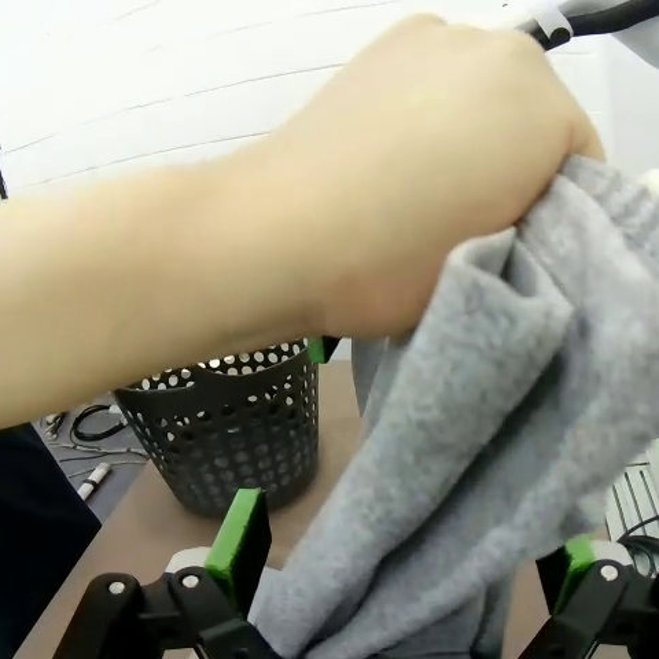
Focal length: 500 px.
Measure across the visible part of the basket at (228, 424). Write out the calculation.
Physical size ≈ 18.9 cm
Opposite edges: (149, 455), (318, 417)
Apparent size = √((318 - 149)² + (455 - 417)²) = 173 px
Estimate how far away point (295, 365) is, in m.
0.48
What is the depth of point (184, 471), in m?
0.49
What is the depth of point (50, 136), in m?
1.83
